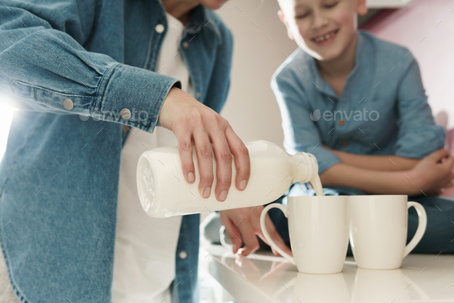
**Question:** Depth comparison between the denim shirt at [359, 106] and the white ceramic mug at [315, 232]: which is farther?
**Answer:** denim shirt

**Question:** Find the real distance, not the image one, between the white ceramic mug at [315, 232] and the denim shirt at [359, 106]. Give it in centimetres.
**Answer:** 51.6

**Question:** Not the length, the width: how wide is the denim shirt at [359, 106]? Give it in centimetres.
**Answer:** 33.7

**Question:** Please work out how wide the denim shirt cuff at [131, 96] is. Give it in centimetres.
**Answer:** 7.4

